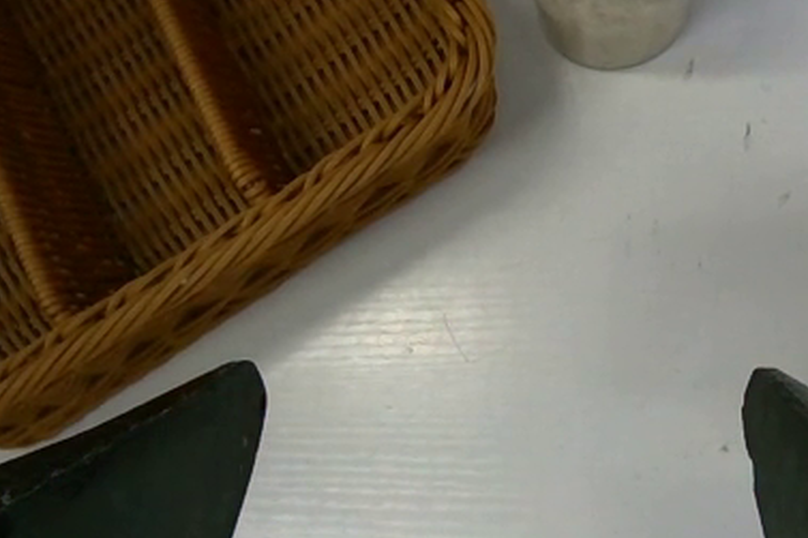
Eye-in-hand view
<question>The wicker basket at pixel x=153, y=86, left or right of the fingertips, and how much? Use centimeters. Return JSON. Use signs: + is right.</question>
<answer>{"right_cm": -16.4}</answer>
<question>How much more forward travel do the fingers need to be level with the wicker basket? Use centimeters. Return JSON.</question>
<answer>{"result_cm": 22.2}</answer>
